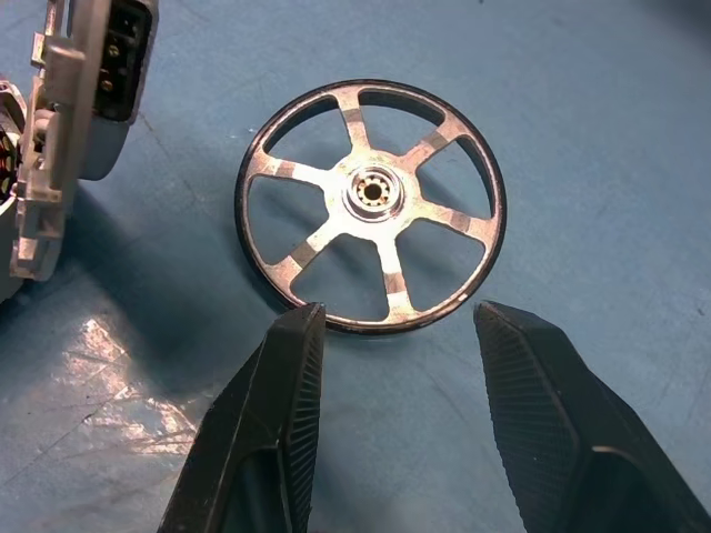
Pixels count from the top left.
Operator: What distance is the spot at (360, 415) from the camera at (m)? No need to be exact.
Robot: Around 0.14 meters.
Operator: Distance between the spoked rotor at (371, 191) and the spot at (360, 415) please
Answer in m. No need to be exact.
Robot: I get 0.07 meters.
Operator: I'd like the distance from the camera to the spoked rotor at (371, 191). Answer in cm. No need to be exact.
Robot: Close to 14 centimeters.
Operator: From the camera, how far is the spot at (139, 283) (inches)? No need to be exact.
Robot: It's about 6 inches away.
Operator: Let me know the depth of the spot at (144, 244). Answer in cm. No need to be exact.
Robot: Estimated at 15 centimeters.
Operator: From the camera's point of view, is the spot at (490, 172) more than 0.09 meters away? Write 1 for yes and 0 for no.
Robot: 1
